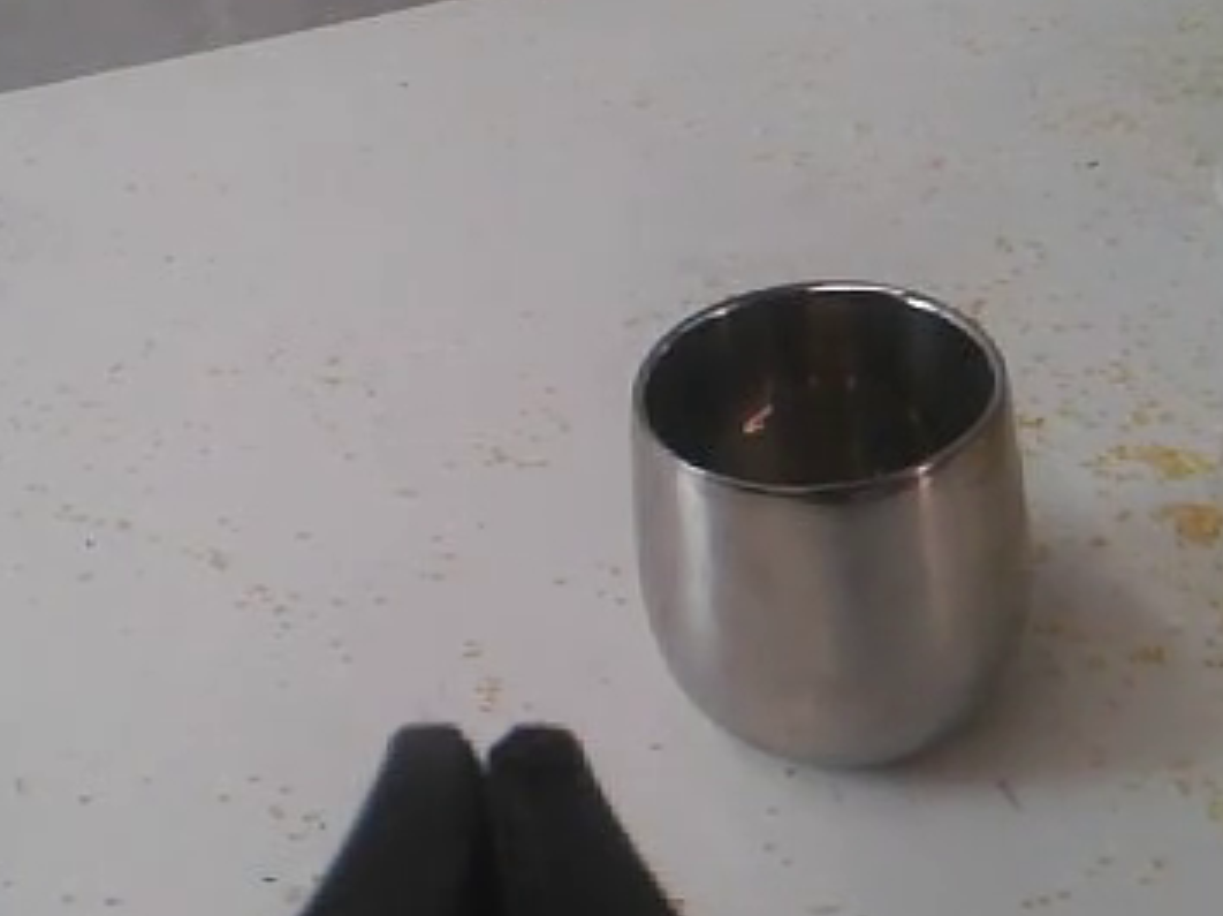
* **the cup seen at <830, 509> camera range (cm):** 28.1
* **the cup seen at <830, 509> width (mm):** 69
